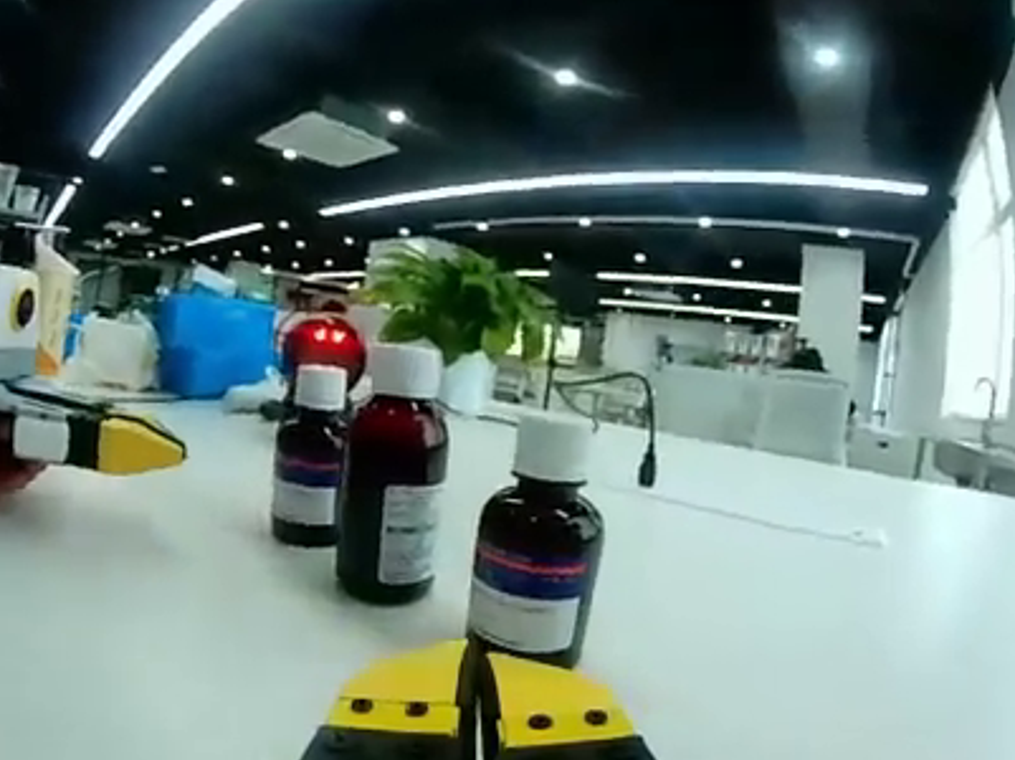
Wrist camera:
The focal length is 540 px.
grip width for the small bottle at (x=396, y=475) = 4.3 cm.
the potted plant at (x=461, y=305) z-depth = 94.5 cm.
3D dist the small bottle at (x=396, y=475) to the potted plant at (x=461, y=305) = 74.5 cm.
